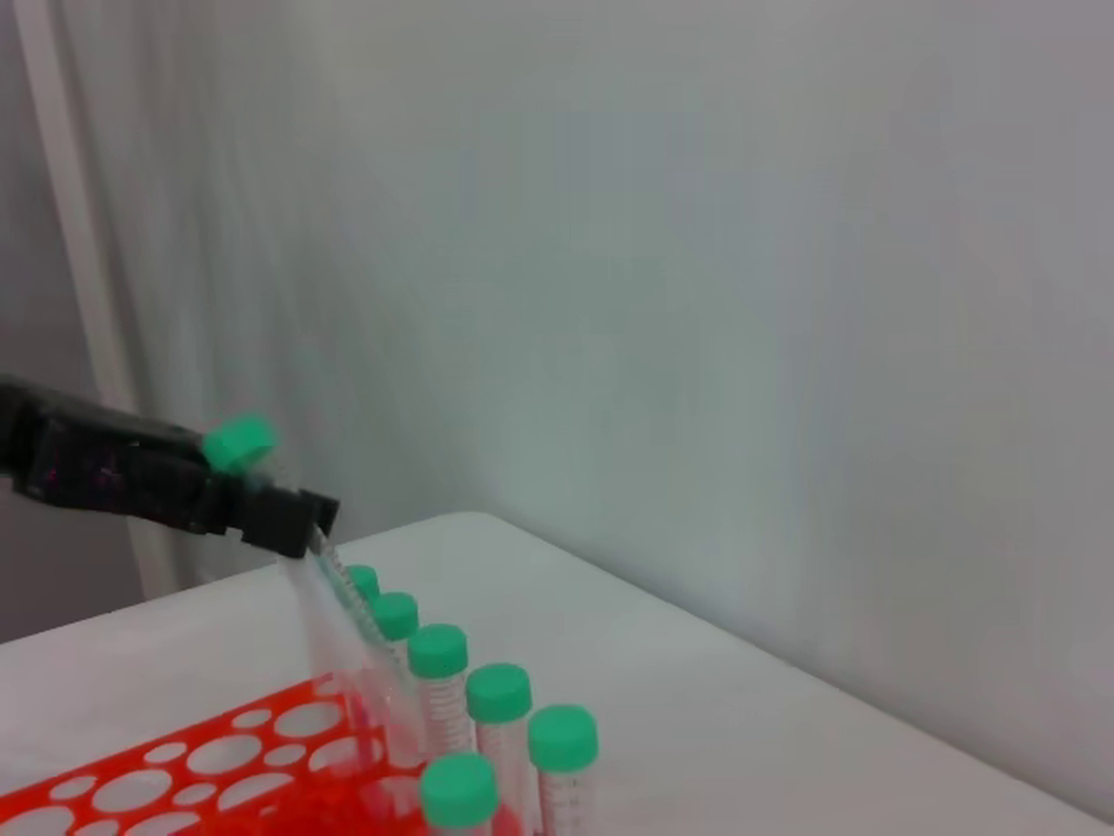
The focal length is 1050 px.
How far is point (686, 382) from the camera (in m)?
0.546
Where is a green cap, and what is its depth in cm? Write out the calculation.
Location: (563, 735)
Opposite edges: (528, 739), (597, 739)
Size in pixels = 597 − 528 = 69 px
Physical size ≈ 1.9 cm
Depth = focal length × physical size / size in pixels = 1050 × 1.9 / 69 = 28.9 cm
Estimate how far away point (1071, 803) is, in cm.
41.3
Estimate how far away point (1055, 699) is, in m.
0.415
